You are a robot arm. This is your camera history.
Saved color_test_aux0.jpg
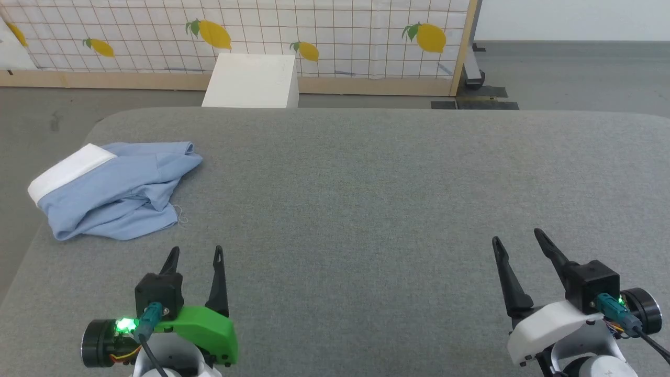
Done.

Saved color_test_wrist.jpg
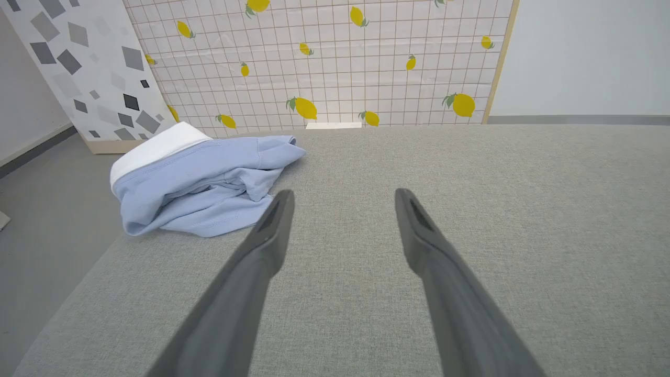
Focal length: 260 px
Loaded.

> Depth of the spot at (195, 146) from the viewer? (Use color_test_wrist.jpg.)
I'd estimate 0.316 metres.
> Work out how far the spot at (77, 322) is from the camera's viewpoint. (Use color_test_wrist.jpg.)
About 0.236 metres.
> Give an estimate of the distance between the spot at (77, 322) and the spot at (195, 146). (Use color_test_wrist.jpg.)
About 0.216 metres.
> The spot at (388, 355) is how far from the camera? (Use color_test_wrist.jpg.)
Looks like 0.192 metres.
